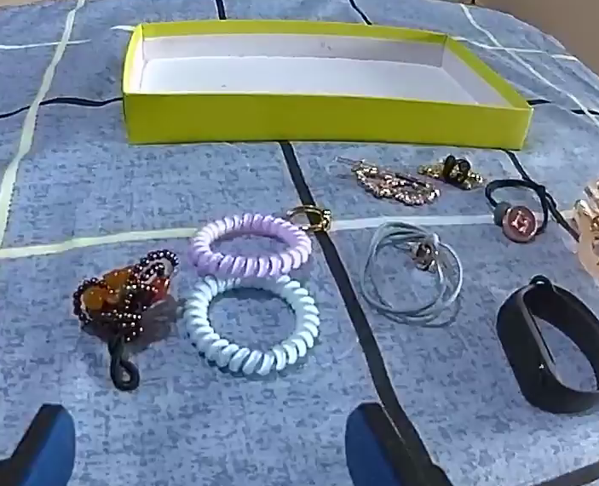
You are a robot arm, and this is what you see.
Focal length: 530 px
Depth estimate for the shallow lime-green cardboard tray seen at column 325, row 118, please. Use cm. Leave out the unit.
31.2
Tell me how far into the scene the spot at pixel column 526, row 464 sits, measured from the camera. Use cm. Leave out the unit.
16.9
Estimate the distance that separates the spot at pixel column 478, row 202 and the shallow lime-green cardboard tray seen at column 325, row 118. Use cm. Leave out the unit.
10.4
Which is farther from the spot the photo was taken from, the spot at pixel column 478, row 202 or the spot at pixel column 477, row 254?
spot at pixel column 478, row 202
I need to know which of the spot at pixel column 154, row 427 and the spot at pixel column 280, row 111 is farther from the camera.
spot at pixel column 280, row 111
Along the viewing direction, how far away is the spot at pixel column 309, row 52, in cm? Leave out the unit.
43.3
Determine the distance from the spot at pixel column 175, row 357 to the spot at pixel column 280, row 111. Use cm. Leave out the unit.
17.0
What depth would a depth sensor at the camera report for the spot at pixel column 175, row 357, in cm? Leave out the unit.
19.1
